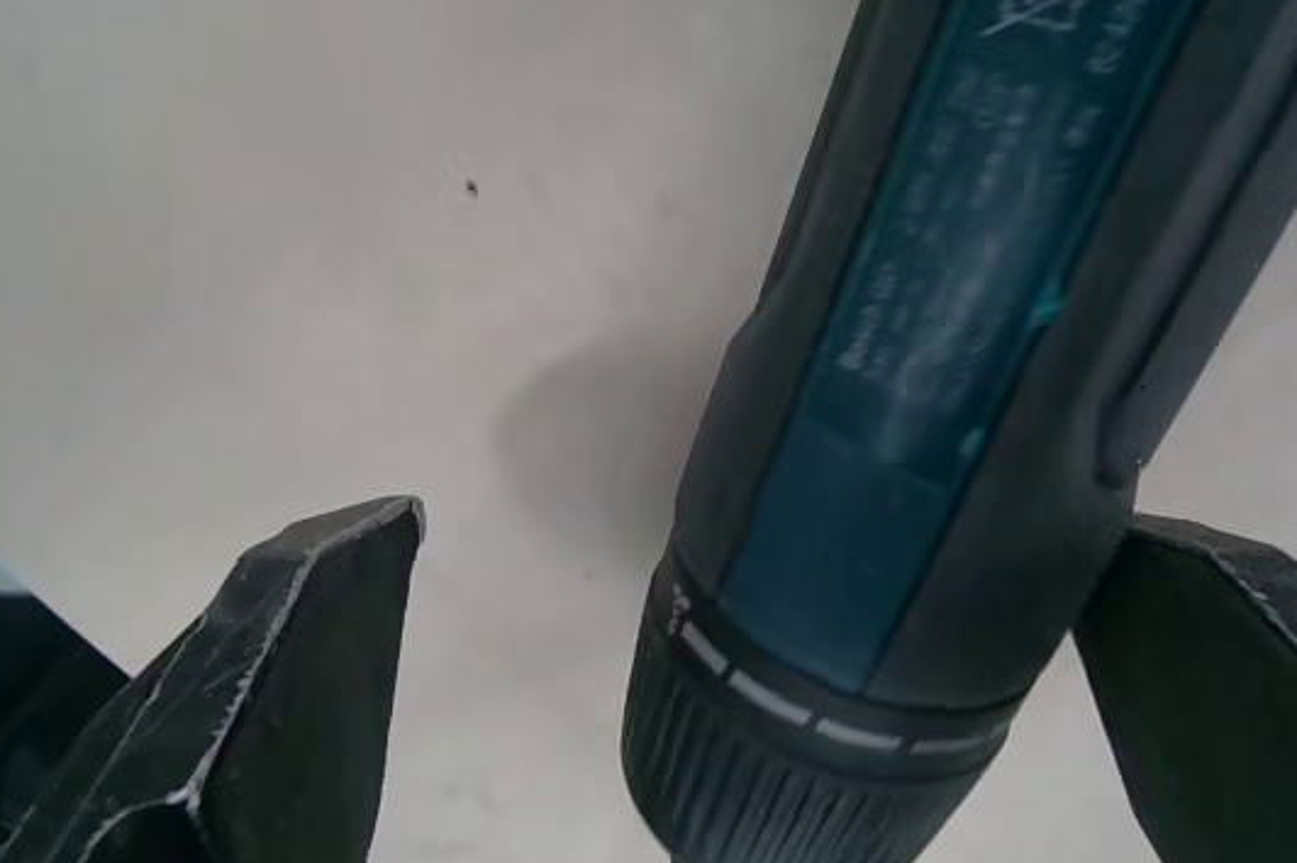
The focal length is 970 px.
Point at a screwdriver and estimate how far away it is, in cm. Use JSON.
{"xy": [1120, 40], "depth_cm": 6.2}
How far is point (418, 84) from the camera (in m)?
0.10
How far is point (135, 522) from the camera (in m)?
0.14
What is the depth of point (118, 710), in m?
0.06
